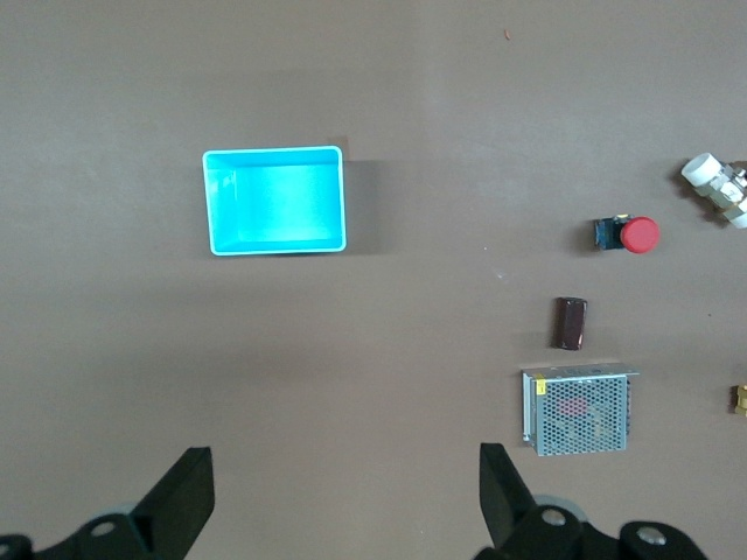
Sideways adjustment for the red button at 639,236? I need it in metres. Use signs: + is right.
0.284
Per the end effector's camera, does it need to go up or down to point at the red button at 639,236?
up
